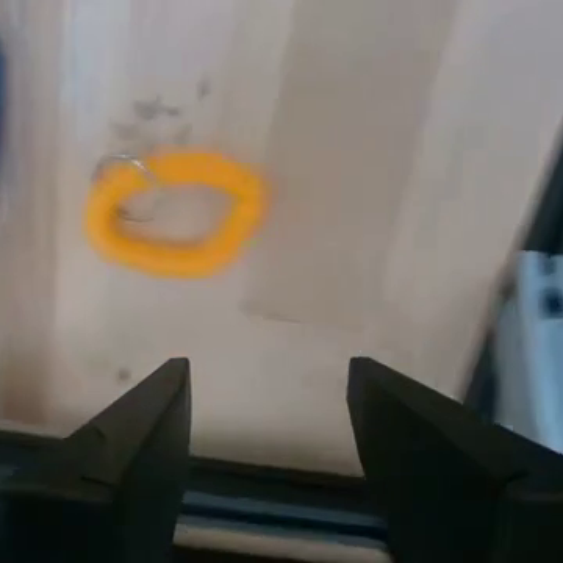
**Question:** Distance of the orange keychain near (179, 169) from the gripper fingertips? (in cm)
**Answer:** The gap is 8.6 centimeters.

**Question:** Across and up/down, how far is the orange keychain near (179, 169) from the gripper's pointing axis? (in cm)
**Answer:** Move the gripper 2.3 centimeters left and 3.4 centimeters up.

